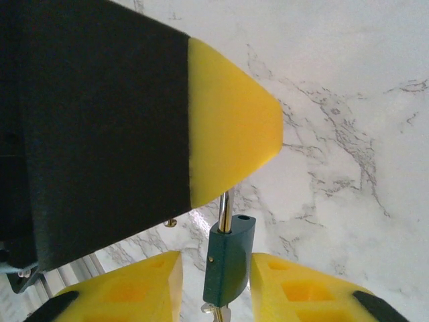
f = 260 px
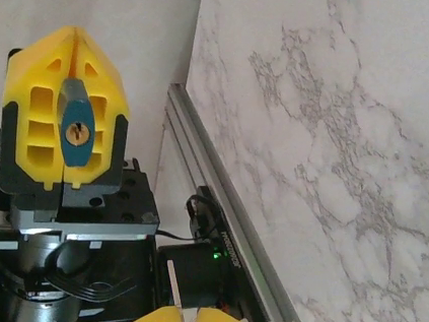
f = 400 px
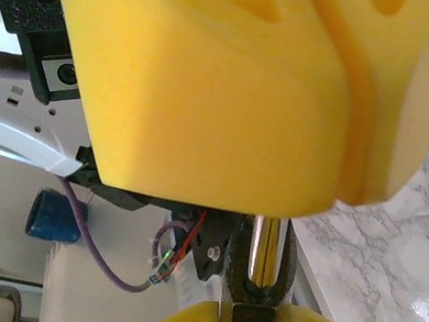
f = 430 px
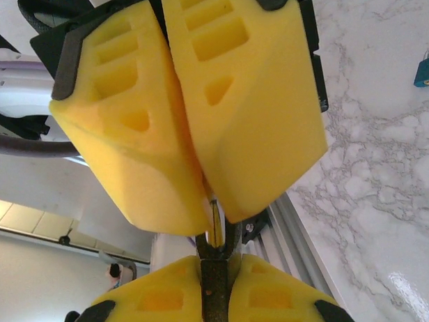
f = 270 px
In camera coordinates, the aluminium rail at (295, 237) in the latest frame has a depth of 35 centimeters.
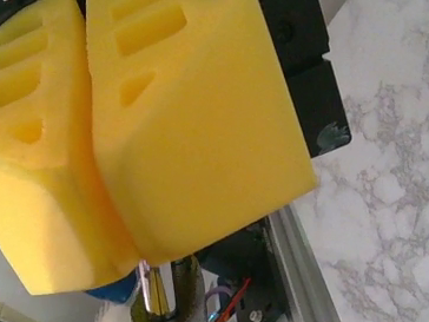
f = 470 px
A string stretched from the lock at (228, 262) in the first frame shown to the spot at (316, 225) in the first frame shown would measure 11 centimeters.
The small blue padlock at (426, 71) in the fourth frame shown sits 26 centimeters from the camera.
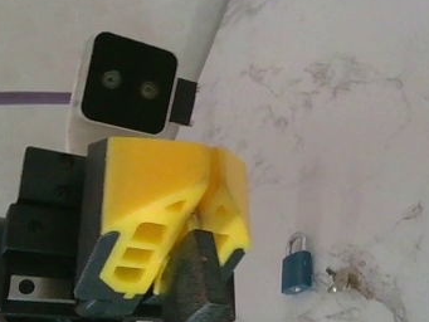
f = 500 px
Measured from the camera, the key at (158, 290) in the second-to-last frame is 7 centimeters away.
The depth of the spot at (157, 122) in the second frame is 65 centimeters.
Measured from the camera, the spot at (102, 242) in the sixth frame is 16 centimeters away.
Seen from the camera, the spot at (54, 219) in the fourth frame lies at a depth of 330 centimeters.
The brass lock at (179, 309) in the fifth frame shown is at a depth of 8 centimeters.
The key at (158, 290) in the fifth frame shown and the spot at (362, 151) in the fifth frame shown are 42 centimeters apart.
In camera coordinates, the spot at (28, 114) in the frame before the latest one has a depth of 6 centimeters.
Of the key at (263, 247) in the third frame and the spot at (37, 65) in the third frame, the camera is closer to the key at (263, 247) in the third frame.
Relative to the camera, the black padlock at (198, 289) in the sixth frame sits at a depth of 13 centimeters.
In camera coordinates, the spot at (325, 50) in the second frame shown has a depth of 25 centimeters.
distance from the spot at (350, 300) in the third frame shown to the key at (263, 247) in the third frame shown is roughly 23 centimeters
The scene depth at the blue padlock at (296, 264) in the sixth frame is 33 centimeters.
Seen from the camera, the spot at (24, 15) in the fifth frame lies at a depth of 9 centimeters.
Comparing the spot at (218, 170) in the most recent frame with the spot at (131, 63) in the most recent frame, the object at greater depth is the spot at (131, 63) in the most recent frame.
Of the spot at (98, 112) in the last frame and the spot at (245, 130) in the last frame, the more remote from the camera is the spot at (245, 130) in the last frame.
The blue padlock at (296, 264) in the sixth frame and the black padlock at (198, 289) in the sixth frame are 21 centimeters apart.
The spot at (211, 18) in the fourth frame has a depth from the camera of 6 centimeters.
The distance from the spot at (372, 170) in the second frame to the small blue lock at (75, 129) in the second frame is 15 centimeters.
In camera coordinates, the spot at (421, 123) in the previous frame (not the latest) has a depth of 41 centimeters.
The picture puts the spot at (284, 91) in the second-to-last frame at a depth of 7 centimeters.
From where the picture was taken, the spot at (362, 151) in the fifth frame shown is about 46 centimeters away.
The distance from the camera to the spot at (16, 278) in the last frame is 19 centimeters.
